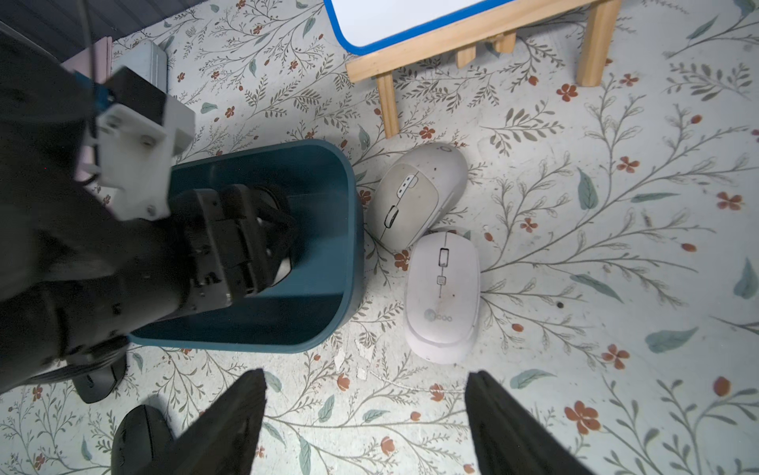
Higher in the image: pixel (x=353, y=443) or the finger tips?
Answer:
In the image, the finger tips appear higher than pixel (x=353, y=443).
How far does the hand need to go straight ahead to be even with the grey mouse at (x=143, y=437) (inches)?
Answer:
Approx. 3.4in.
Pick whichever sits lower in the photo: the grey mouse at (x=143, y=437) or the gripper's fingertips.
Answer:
In the photo, the grey mouse at (x=143, y=437) appears lower than the gripper's fingertips.
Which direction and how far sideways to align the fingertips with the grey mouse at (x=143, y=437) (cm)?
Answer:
Looks like 22.1cm to the left.
